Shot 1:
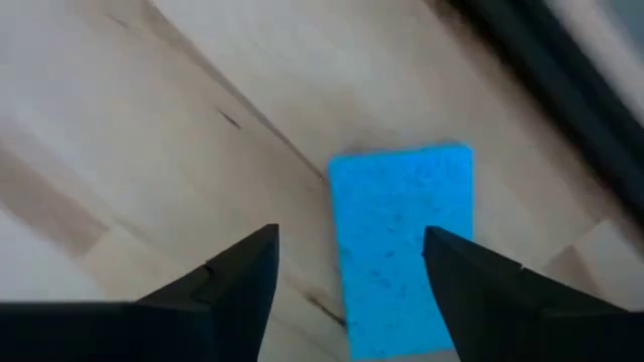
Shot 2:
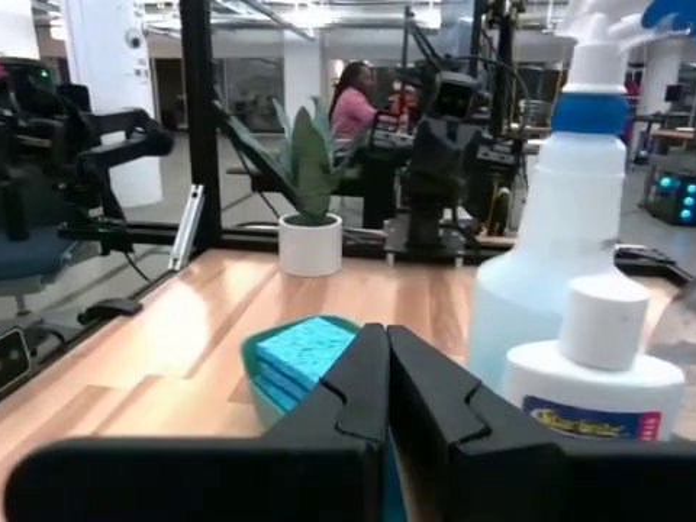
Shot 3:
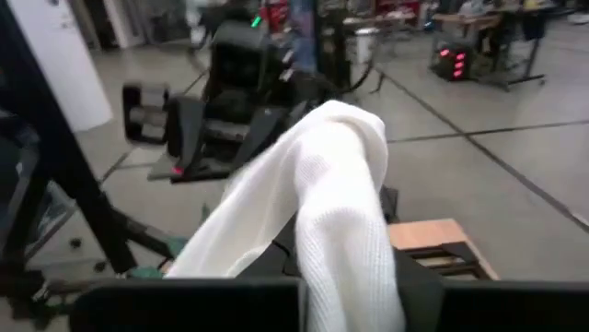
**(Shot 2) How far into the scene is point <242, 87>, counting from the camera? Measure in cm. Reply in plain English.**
Maybe 542.2 cm.

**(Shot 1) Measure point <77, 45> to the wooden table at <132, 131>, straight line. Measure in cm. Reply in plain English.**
Roughly 4.5 cm in a straight line.

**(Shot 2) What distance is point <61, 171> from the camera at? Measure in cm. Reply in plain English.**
Estimated at 77.7 cm.

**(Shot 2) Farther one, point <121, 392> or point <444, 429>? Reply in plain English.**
Point <121, 392> is further.

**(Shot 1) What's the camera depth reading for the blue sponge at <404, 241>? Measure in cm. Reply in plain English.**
I'd estimate 15.3 cm.

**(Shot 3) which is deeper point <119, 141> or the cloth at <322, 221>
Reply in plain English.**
I'd go with point <119, 141>.

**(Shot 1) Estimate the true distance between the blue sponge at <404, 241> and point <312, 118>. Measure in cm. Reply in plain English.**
Just about 7.3 cm.

